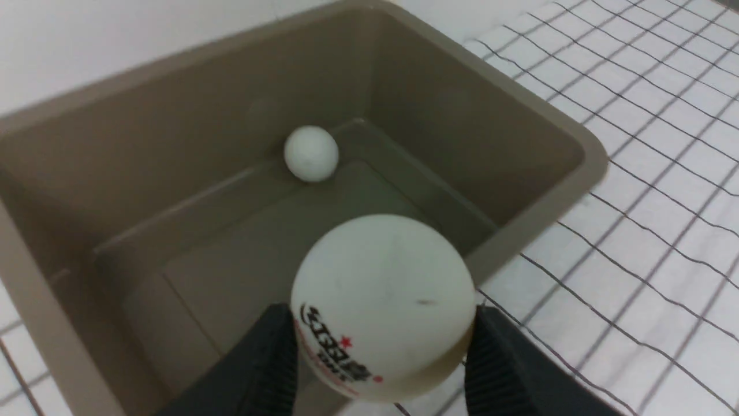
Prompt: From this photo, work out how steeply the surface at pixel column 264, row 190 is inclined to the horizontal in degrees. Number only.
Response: 1

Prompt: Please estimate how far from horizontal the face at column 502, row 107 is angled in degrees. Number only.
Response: 82

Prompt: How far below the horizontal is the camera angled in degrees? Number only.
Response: 48

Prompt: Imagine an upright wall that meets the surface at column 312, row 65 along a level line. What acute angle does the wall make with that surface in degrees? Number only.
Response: 9

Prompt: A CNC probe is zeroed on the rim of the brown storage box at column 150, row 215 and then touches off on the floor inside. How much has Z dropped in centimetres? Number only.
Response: 9.5

